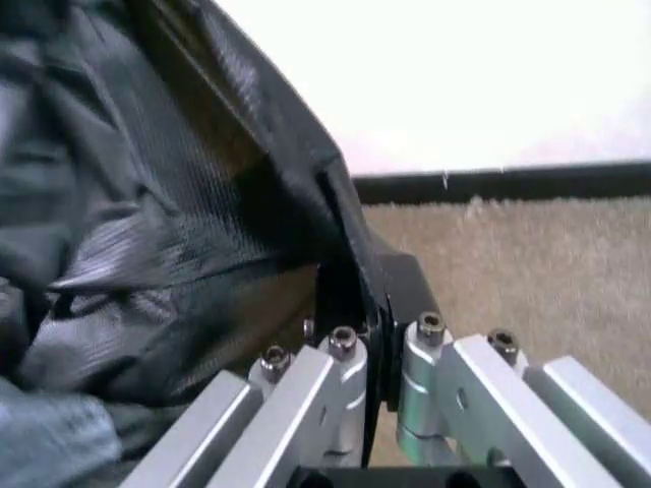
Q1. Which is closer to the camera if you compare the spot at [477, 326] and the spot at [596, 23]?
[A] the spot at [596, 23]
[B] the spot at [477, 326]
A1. [A]

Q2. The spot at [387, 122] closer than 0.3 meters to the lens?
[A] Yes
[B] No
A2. [B]

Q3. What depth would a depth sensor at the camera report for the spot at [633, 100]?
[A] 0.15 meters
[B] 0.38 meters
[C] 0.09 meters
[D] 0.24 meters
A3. [B]

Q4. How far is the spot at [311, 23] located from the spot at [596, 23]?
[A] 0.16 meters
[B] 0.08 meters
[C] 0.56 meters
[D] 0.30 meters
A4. [D]

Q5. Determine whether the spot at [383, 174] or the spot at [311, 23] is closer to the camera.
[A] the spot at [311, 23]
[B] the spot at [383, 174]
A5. [A]

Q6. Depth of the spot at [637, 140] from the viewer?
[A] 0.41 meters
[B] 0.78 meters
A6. [A]

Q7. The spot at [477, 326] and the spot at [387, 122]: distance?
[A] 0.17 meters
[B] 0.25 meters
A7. [B]

